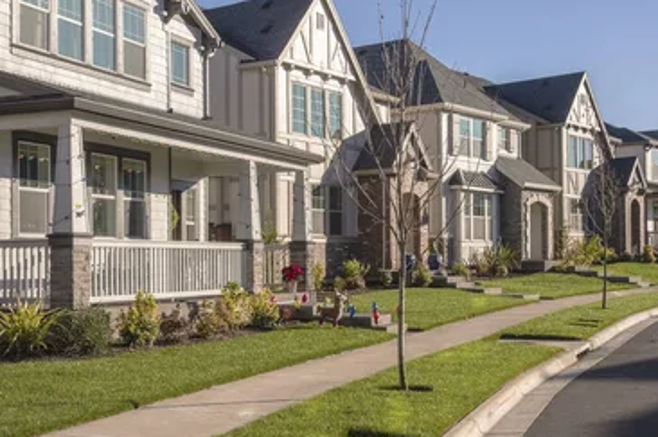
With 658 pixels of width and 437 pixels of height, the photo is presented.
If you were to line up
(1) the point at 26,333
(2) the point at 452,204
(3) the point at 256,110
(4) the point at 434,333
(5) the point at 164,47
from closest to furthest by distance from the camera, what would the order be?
1. (1) the point at 26,333
2. (4) the point at 434,333
3. (5) the point at 164,47
4. (3) the point at 256,110
5. (2) the point at 452,204

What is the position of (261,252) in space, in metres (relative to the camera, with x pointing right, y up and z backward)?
(-1.43, -0.73, -20.33)

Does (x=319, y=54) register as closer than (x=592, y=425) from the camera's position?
No

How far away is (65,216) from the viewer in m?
14.9

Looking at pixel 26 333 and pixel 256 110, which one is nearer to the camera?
pixel 26 333

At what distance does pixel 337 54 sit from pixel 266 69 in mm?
3626

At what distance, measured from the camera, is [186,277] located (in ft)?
60.1

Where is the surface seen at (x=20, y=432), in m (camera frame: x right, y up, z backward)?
(-2.82, -1.96, -8.76)

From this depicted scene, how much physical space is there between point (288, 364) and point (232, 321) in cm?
408

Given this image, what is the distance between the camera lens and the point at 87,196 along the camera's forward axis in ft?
59.7

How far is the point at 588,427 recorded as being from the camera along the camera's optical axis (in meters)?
9.79

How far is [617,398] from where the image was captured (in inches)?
452

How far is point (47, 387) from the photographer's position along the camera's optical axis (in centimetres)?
1126

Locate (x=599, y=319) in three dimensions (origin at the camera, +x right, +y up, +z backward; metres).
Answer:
(6.01, -2.23, -20.96)

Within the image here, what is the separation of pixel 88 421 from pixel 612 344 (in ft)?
37.3

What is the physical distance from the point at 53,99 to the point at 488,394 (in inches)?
321

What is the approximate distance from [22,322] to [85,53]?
22.4 ft

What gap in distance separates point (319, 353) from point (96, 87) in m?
7.81

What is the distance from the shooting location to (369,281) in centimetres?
3035

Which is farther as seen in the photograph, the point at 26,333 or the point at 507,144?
the point at 507,144

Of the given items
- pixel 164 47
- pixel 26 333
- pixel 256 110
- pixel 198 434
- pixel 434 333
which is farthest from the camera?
pixel 256 110

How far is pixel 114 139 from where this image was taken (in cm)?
1906

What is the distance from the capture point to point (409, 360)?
14.1 metres
